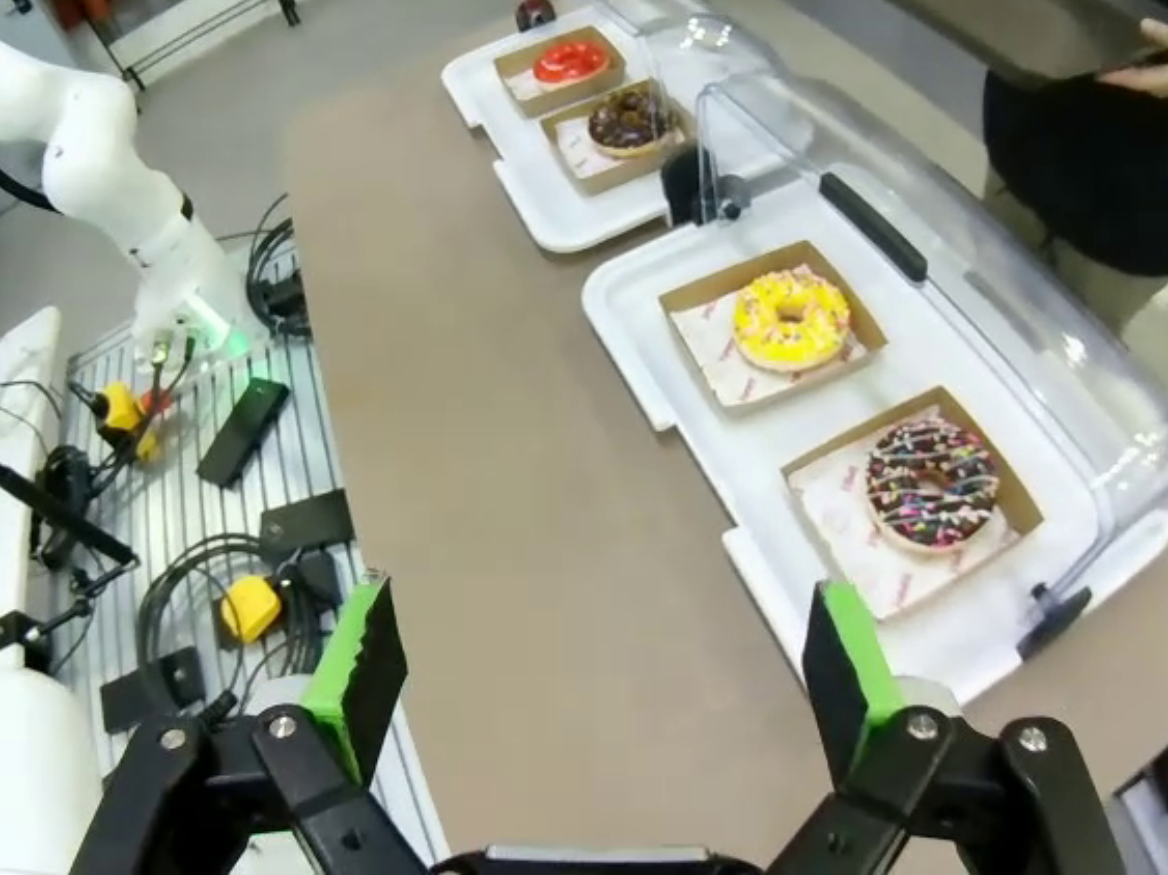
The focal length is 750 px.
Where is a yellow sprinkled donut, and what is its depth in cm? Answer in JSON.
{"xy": [791, 320], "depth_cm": 59.6}
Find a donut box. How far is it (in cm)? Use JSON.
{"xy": [897, 579], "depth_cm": 45.9}
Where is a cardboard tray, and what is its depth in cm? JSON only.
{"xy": [799, 253], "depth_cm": 61.6}
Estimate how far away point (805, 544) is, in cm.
49.2
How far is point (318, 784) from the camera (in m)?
0.085
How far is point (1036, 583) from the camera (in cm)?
42.0
